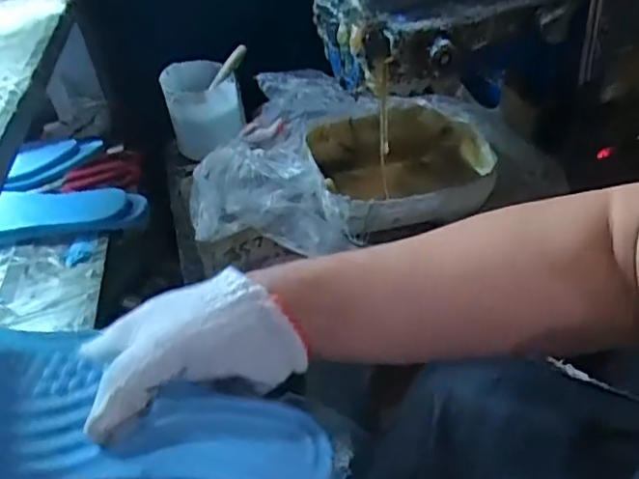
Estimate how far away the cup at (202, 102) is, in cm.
76.0
